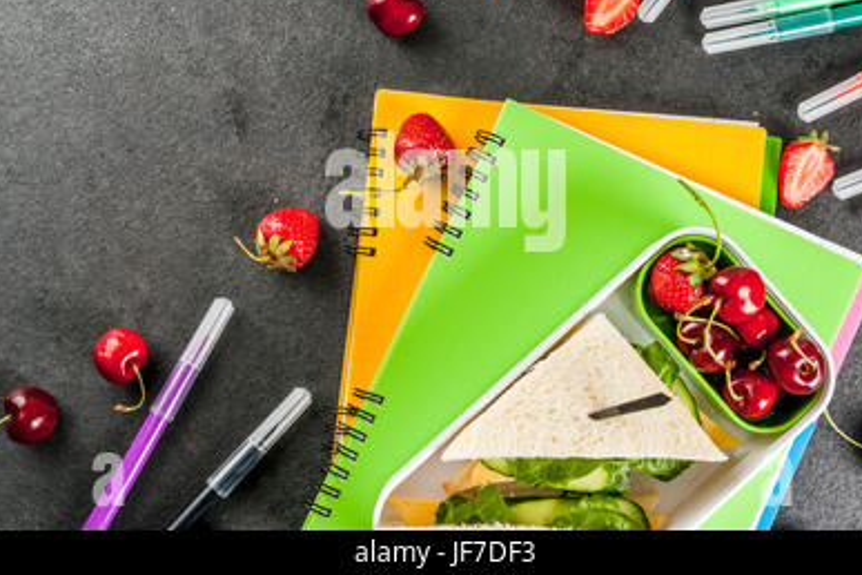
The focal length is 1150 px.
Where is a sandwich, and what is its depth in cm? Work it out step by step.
Pixel: (578, 440)
Opposite edges: (435, 509), (684, 386)
Size in the image = √((684 - 435)² + (509 - 386)²) = 278 px
Physical size ≈ 10.6 cm
Depth = focal length · physical size / size in the image = 1150 · 10.6 / 278 = 43.8 cm
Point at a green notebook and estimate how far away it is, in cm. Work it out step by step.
Pixel: (542, 290)
Opposite edges: (306, 522), (711, 192)
Size in the image = √((711 - 306)² + (522 - 192)²) = 522 px
Physical size ≈ 21.9 cm
Depth = focal length · physical size / size in the image = 1150 · 21.9 / 522 = 48.2 cm
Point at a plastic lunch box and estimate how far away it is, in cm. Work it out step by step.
Pixel: (640, 330)
Opposite edges: (386, 486), (831, 362)
Size in the image = √((831 - 386)² + (486 - 362)²) = 462 px
Physical size ≈ 18.0 cm
Depth = focal length · physical size / size in the image = 1150 · 18.0 / 462 = 44.8 cm
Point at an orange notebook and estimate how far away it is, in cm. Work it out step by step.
Pixel: (464, 117)
Opposite edges: (357, 259), (753, 125)
Size in the image = √((753 - 357)² + (259 - 125)²) = 418 px
Physical size ≈ 18.2 cm
Depth = focal length · physical size / size in the image = 1150 · 18.2 / 418 = 50.1 cm
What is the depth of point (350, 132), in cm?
50.6
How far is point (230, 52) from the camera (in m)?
0.509
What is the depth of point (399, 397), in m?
0.481
